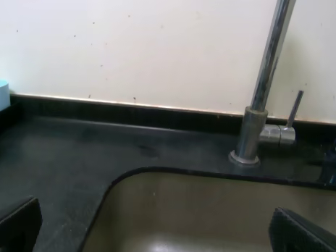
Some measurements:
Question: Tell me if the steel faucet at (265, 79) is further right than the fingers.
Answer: Yep

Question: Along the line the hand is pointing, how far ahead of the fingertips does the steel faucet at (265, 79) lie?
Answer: 30.2cm

